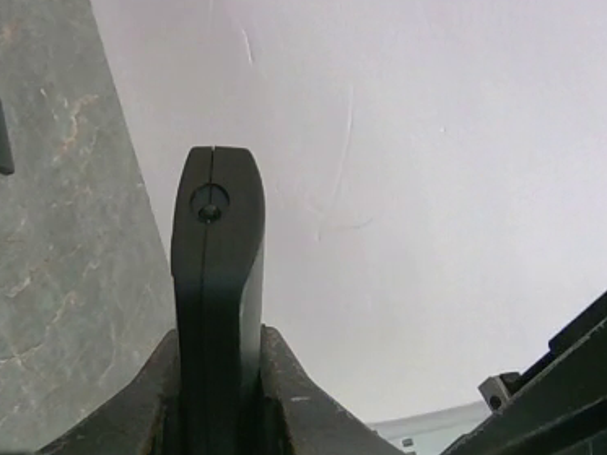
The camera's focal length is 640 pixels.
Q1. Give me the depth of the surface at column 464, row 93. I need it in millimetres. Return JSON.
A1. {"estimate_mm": 794}

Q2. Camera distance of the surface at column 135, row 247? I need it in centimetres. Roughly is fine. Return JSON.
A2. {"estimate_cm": 67}

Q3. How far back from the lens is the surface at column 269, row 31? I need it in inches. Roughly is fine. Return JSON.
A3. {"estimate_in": 31}

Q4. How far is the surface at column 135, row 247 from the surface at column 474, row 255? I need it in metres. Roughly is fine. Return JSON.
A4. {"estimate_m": 0.42}

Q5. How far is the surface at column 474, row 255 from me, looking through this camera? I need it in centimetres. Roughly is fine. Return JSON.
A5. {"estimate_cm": 82}

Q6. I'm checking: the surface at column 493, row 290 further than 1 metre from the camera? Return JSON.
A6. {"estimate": false}

